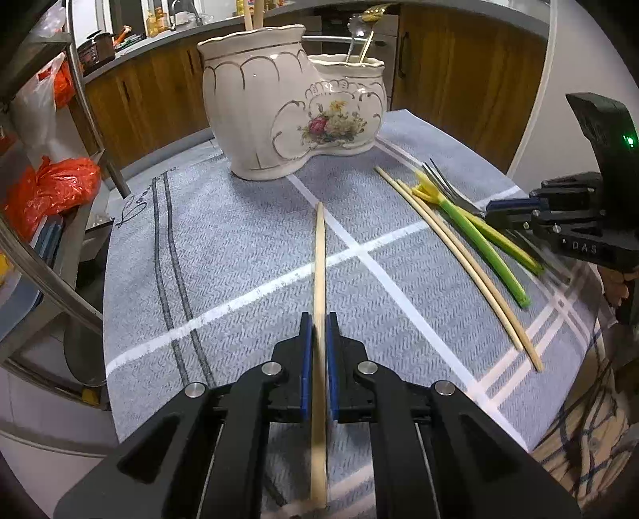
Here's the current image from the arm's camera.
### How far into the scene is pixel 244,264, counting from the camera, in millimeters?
155 millimeters

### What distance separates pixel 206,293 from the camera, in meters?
0.142 meters

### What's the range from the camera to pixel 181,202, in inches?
7.7 inches

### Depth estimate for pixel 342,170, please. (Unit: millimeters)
216 millimeters

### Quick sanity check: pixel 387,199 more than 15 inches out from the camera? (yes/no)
no

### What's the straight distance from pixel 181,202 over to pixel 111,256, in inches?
3.3 inches

